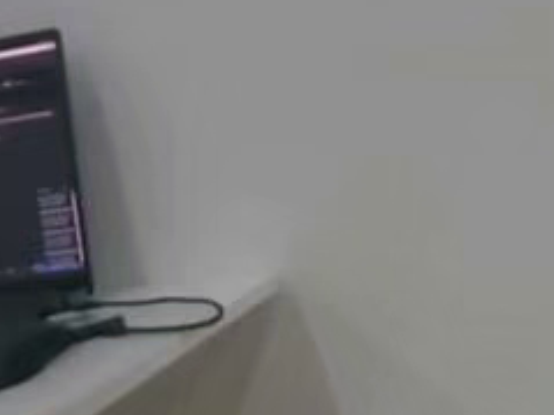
how far away is the spot at pixel (476, 351) from the camera in this shot
=> Around 68.8 cm
Work out how far the spot at pixel (126, 114) is from the spot at pixel (476, 351).
=> Around 40.4 cm
how far is the spot at pixel (242, 33) from the spot at pixel (464, 235) in real life
=> Around 27.2 cm
Tell me the distance from the viewpoint to the spot at pixel (441, 22).
=> Around 66.4 cm
What's the distance to the spot at pixel (128, 379) from the camera position?
=> Around 52.8 cm
Can you tell if the spot at pixel (242, 33) is more than 40 cm away from the camera?
=> Yes
Is the camera closer to the spot at pixel (126, 114) than to the spot at pixel (464, 235)?
=> No
Find the depth of the spot at pixel (149, 404).
=> Around 84.0 cm
